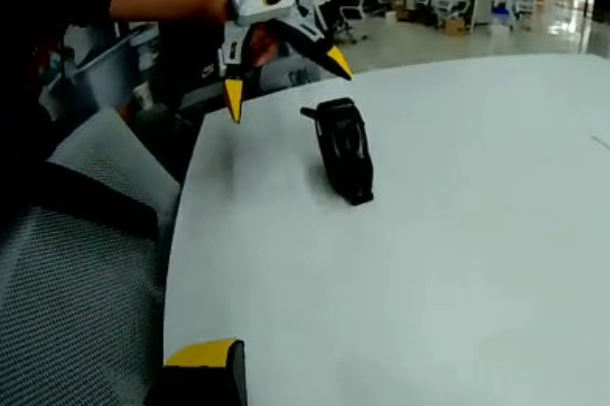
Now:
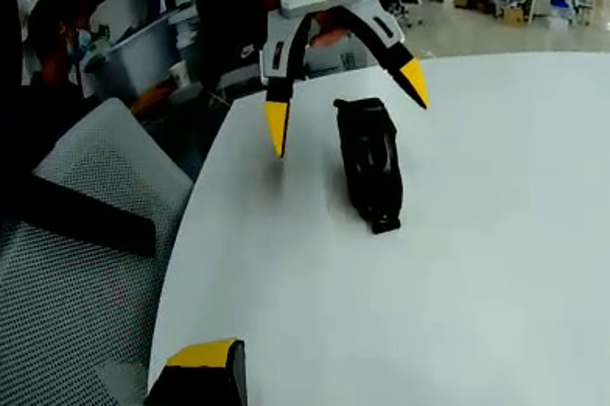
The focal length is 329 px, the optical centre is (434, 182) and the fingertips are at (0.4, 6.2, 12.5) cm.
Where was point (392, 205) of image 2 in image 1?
[366, 181]
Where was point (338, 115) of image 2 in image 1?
[311, 116]
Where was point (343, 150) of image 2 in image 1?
[320, 140]
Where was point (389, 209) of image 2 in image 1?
[364, 184]
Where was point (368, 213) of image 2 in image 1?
[344, 191]
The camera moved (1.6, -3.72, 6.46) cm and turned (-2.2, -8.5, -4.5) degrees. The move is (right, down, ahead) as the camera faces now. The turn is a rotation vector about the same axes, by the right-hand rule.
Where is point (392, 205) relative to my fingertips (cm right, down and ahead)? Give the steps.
In image 1: (366, 181)
Lens distortion: small
With the camera's turn undone = (366, 181) rotated by (2.2, 8.5, 4.5) degrees = (416, 165)
Disparity in y = 165 − 205 = -40 px
Pixels from centre = 165 − 182 = -17 px
Depth = (focal length × move down − pixels from centre × move ahead) ÷ disparity = (329 × (-3.72) − (-17) × 6.46) ÷ (-40) = (-1223.88 − (-109.82)) ÷ (-40) = -1114.06 ÷ (-40) = 27.9 cm
Right of the camera = (x − centre x) × depth ÷ focal length = (392 − 434) × 27.9 ÷ 329 = -3.6 cm
Down from the camera = (y − centre y) × depth ÷ focal length = (205 − 182) × 27.9 ÷ 329 = 2.0 cm
Offset = (right, down, depth) − fingertips = (-3.6, 2.0, 27.9) − (0.4, 6.2, 12.5) = (-4.0, -4.2, 15.4) cm
Between the fingers? no
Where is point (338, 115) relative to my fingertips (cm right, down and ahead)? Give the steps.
In image 1: (311, 116)
Lens distortion: too large to triangulate
Estimated depth ≈ 29.0 cm
Right of the camera ≈ -8.8 cm
Down from the camera ≈ -6.2 cm
Offset = (right, down, depth) − fingertips = (-8.8, -6.2, 29.0) − (0.4, 6.2, 12.5) = (-9.2, -12.4, 16.5) cm
Between the fingers? no
